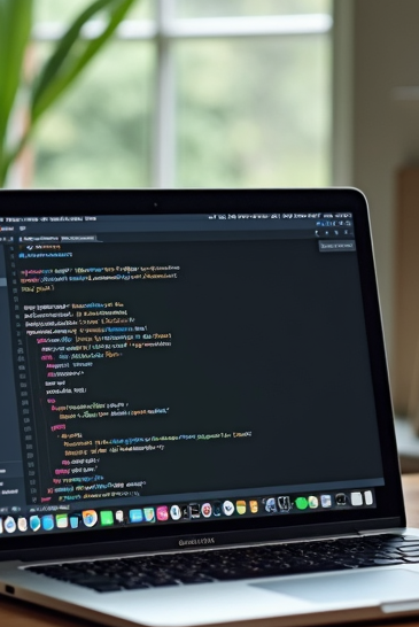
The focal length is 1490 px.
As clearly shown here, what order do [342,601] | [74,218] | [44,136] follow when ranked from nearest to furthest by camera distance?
[342,601]
[74,218]
[44,136]

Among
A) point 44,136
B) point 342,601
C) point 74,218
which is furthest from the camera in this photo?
point 44,136

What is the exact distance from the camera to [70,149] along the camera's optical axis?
3824 mm

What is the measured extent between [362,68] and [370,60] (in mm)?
25

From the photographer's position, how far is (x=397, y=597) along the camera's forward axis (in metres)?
1.05

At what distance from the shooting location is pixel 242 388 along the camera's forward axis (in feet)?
4.09

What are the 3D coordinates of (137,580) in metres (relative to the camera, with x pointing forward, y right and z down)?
(1.09, -0.05, 0.19)

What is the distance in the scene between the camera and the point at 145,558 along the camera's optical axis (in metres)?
1.16

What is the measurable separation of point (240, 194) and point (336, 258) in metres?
0.10

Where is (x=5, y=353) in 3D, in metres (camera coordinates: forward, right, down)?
(1.18, -0.16, 0.03)

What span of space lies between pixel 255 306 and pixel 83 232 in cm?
16

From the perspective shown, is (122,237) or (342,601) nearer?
(342,601)

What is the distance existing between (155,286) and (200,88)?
2.40 m

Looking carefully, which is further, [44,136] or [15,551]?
[44,136]

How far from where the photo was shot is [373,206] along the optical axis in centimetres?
314

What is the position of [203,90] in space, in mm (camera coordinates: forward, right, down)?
(3581, -14, -538)

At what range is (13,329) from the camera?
46.5 inches

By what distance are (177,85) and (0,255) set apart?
248cm

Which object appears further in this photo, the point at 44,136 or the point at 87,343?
the point at 44,136

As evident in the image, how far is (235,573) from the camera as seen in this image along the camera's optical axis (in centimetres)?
111

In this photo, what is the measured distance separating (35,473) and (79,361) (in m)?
0.10

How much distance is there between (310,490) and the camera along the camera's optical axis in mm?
1251

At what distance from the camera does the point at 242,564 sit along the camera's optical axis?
3.75 ft
